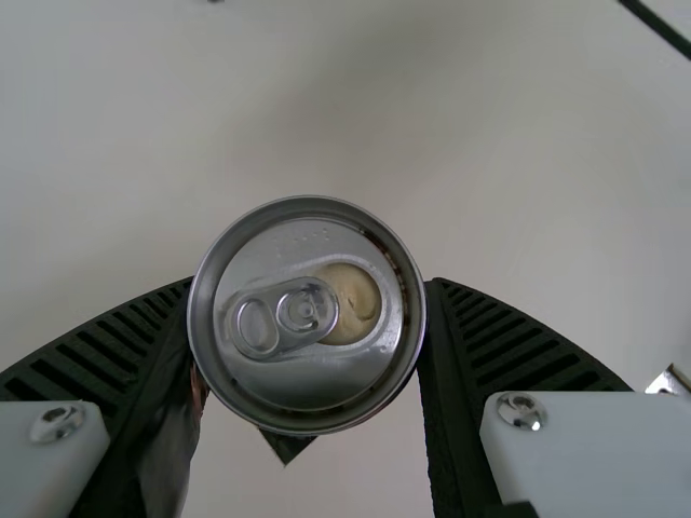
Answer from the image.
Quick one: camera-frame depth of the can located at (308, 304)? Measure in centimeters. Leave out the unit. 9.7
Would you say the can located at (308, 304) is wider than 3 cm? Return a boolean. true
